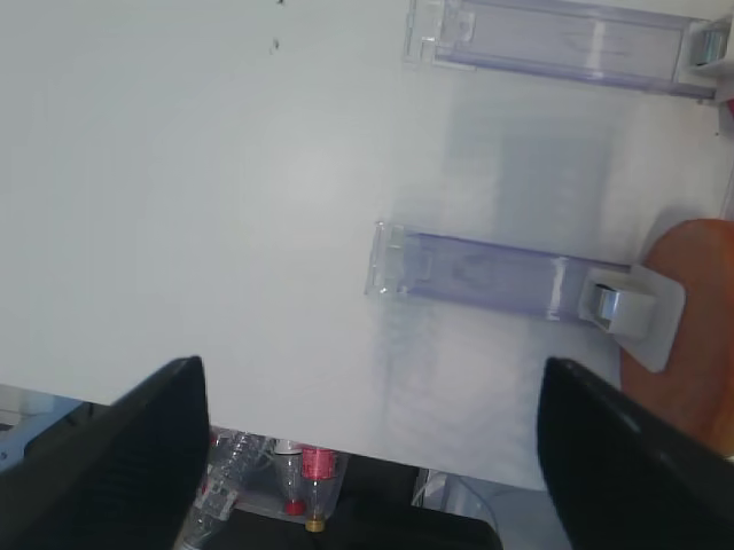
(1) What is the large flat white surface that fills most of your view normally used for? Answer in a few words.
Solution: Putting things on to work
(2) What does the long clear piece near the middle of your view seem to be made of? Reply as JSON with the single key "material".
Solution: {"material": "plastic"}
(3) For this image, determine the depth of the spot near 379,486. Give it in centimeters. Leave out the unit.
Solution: 33.0
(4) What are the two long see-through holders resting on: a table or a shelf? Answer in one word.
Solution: Table
